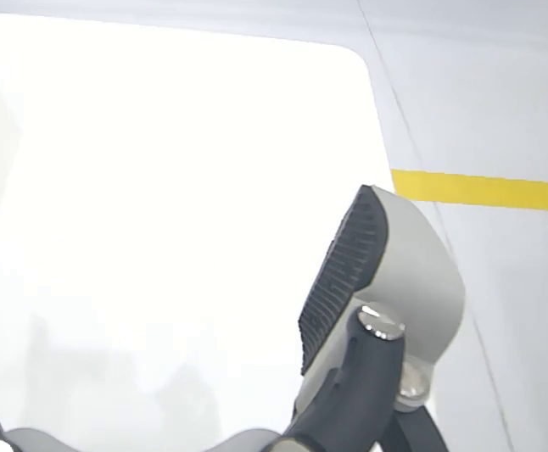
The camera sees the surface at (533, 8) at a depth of 191.1 cm.
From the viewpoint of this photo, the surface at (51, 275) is 26.3 cm away.
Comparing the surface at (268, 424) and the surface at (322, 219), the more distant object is the surface at (322, 219).
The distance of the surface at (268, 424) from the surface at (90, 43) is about 36.4 cm.
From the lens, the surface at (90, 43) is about 37.0 cm away.
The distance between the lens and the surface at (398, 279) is 9.3 cm.
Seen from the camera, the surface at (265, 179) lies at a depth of 34.7 cm.
